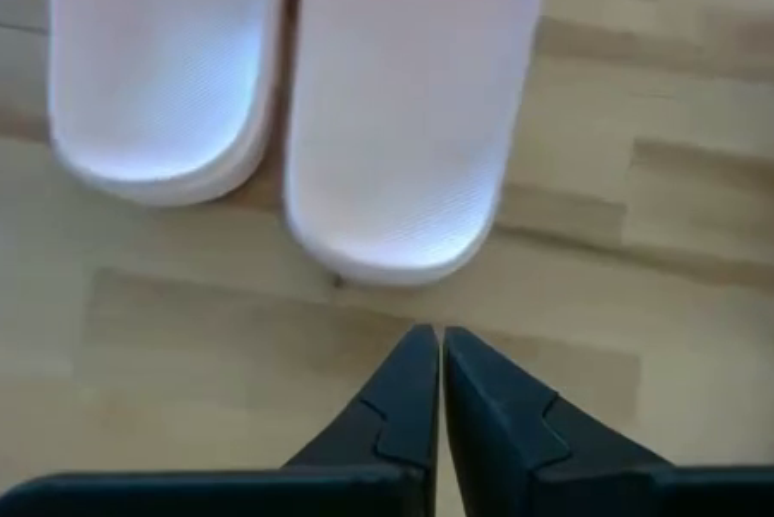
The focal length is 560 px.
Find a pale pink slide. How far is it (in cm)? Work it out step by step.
Pixel: (419, 12)
Endpoints: (295, 102), (514, 119)
Span in pixels = √((514 − 295)² + (119 − 102)²) = 220 px
True span ≈ 7.8 cm
Depth = focal length × true span ÷ span in pixels = 560 × 7.8 ÷ 220 = 19.9 cm
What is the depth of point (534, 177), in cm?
22.7
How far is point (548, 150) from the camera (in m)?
0.228
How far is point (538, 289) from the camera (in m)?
0.224
